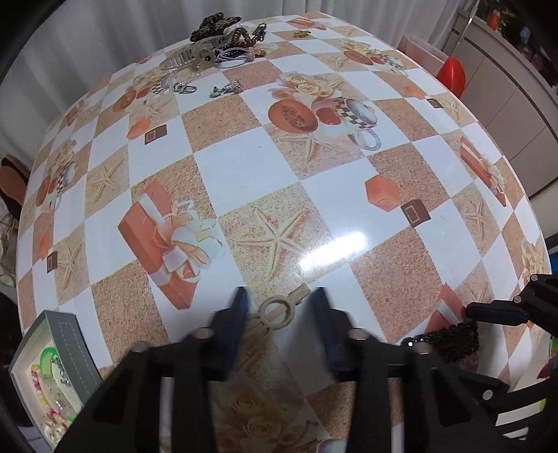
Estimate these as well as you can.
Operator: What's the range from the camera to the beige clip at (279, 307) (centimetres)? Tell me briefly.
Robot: The depth is 12.6 cm.
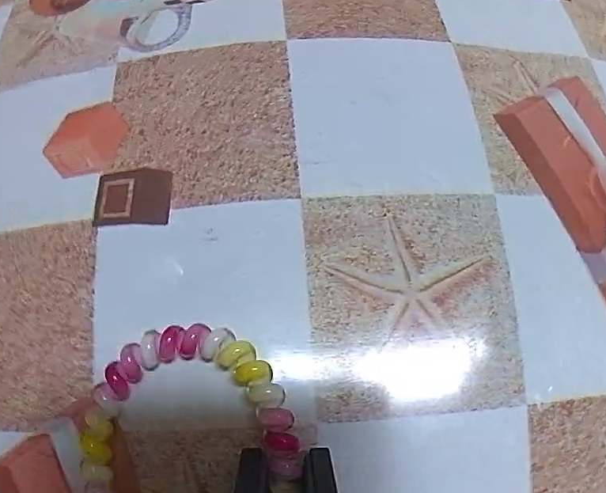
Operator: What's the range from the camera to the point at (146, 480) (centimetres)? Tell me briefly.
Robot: The depth is 11.9 cm.
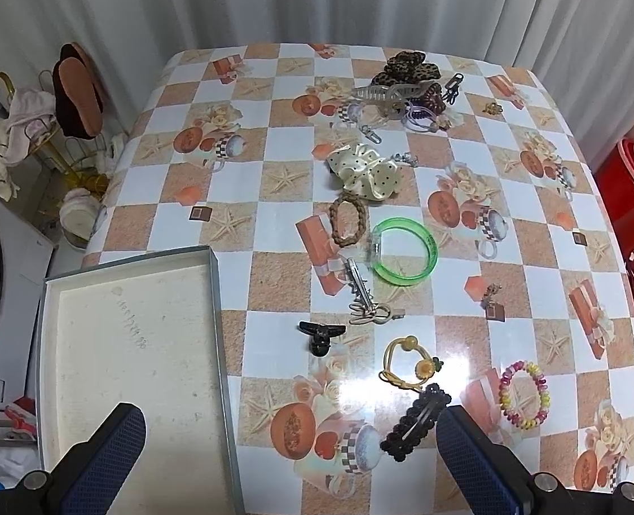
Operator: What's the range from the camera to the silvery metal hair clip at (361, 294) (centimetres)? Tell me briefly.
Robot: The depth is 34.7 cm.
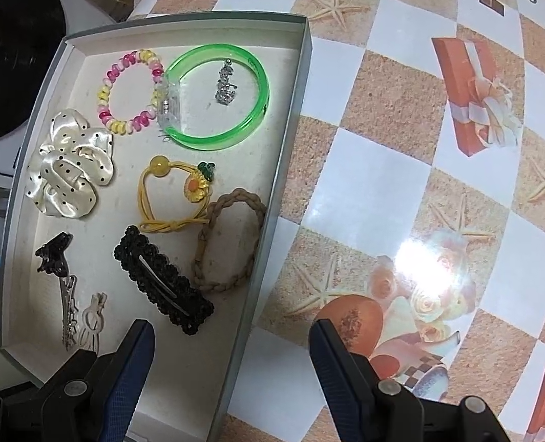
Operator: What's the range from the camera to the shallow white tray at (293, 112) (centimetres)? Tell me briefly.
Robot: The depth is 17.0 cm.
